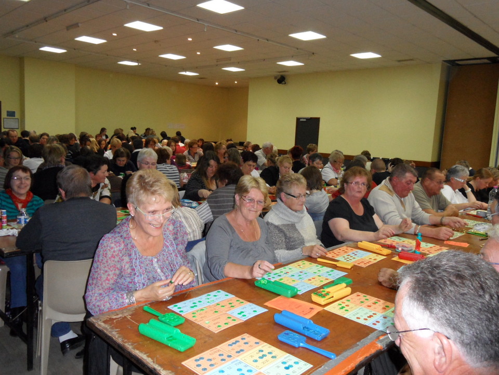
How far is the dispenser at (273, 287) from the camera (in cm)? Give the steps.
Endpoints: (255, 280), (297, 294)
Physical size ≈ 20.6 cm
Apparent size = sqrt((297 - 255)^2 + (294 - 280)^2) = 44 px
Focal length ≈ 400 px
Distance from the camera = focal length * physical size / apparent size = 400 * 20.6 / 44 = 187.3 cm
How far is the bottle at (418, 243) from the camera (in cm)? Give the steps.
Endpoints: (419, 232), (417, 254)
Physical size ≈ 14.1 cm
Apparent size = sqrt((419 - 417)^2 + (254 - 232)^2) = 22 px
Distance from the camera = focal length * physical size / apparent size = 400 * 14.1 / 22 = 256.4 cm
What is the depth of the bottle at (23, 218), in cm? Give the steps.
Endpoints: (22, 208), (22, 227)
Physical size ≈ 11.9 cm
Apparent size = 227 - 208 = 19 px
Distance from the camera = focal length * physical size / apparent size = 400 * 11.9 / 19 = 250.5 cm
